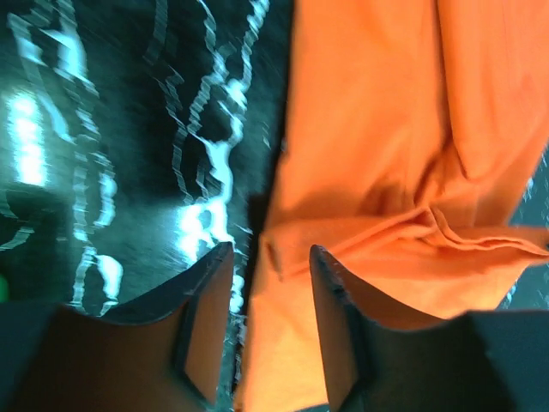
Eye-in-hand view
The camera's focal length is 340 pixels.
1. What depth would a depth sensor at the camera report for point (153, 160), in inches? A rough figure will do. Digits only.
6
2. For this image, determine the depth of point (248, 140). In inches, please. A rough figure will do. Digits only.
6
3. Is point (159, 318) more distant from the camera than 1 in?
Yes
